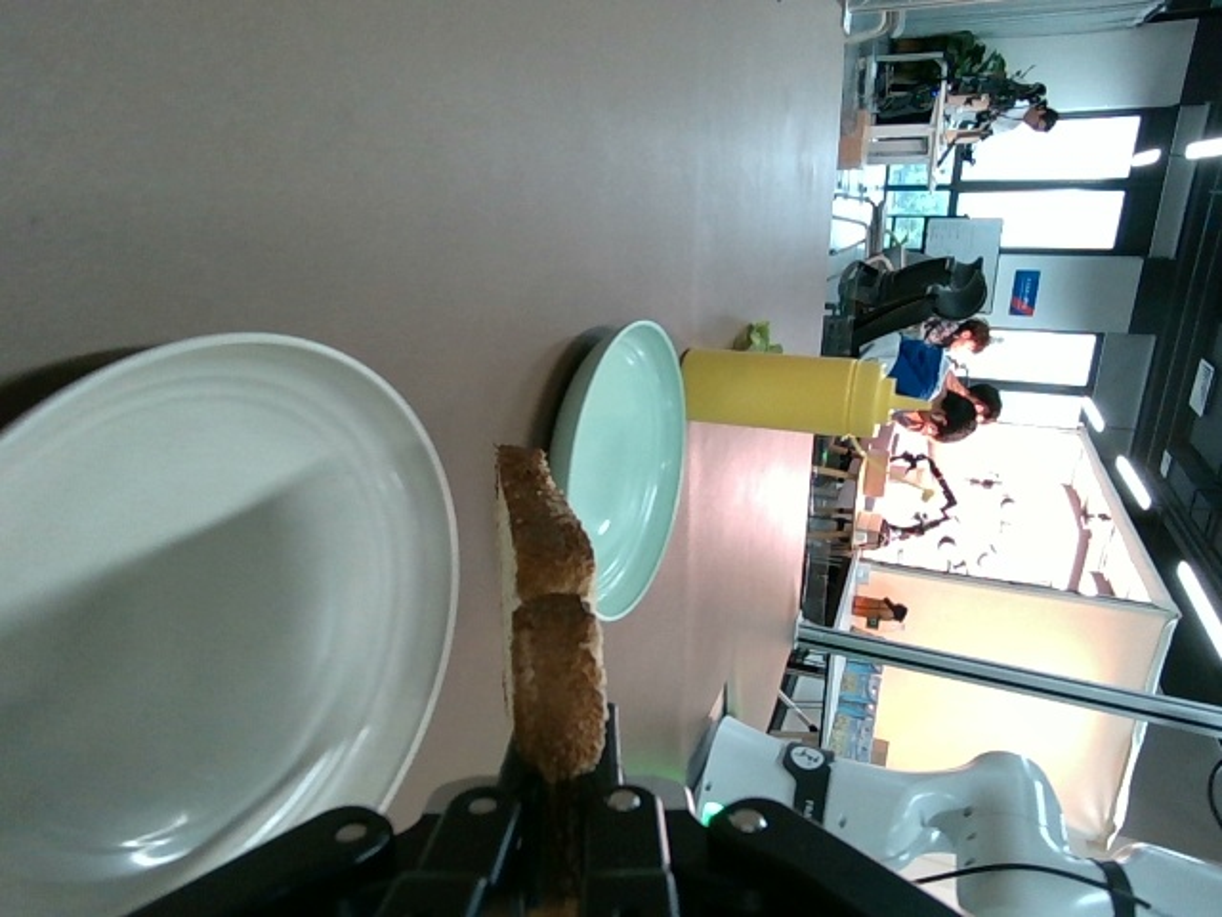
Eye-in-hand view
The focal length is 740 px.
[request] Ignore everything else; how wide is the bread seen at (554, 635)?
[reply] Around 1.8 centimeters, I'd say.
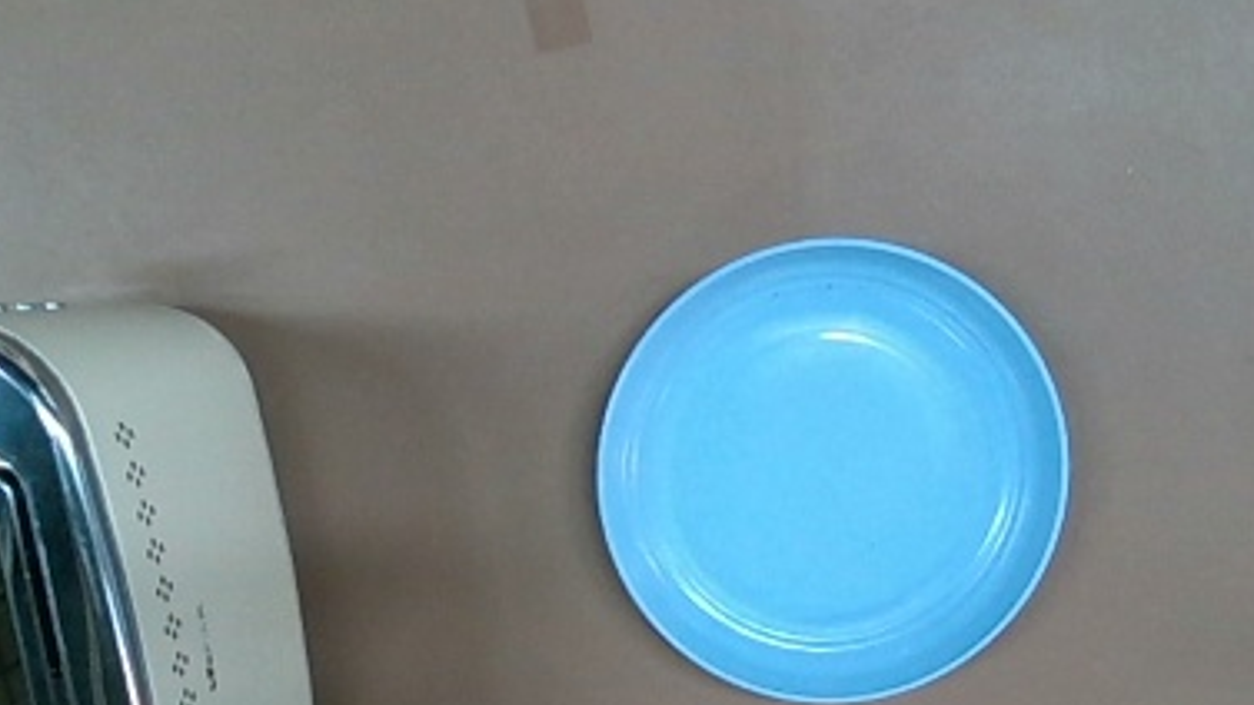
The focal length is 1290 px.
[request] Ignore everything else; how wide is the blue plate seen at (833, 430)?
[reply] Around 19.7 centimeters, I'd say.
